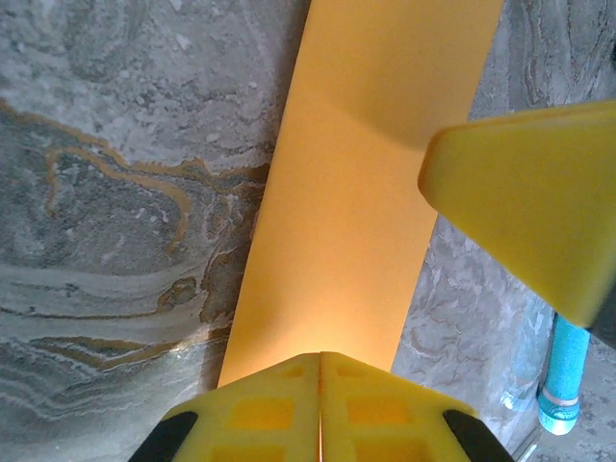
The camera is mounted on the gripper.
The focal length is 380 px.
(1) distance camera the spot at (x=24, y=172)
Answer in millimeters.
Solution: 61 millimeters
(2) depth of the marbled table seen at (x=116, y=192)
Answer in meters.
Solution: 0.072 meters
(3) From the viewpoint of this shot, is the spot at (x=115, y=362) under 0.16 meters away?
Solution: Yes
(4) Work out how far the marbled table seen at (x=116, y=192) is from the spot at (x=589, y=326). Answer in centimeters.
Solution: 8.7 centimeters
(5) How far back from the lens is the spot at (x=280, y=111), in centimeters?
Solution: 9.2 centimeters
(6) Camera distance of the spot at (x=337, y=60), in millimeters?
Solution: 89 millimeters
